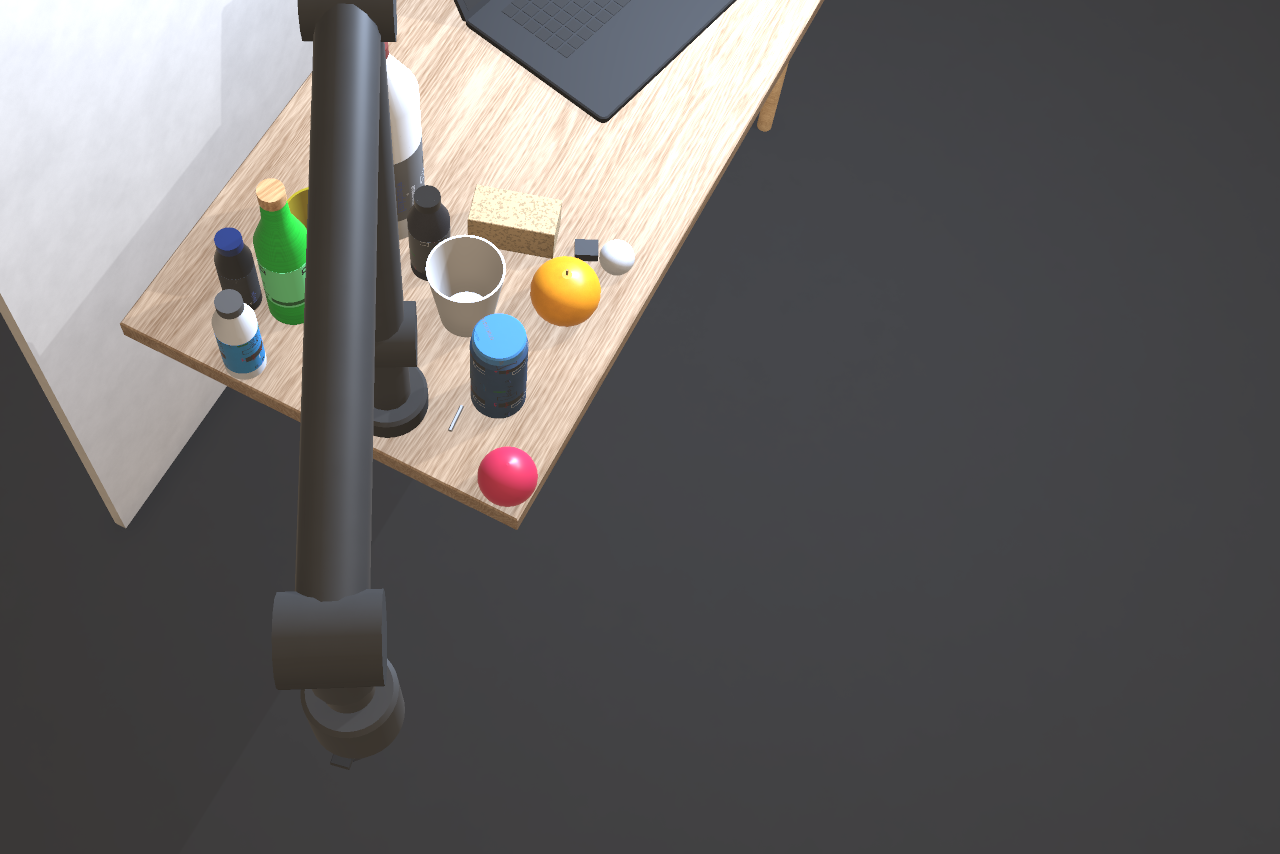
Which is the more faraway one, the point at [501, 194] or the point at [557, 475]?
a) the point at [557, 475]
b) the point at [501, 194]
a) the point at [557, 475]
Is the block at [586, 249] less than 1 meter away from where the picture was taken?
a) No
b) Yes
a) No
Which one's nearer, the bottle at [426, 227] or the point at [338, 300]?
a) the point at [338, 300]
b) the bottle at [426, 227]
a) the point at [338, 300]
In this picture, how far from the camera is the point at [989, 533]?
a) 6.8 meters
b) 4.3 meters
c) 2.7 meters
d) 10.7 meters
c) 2.7 meters
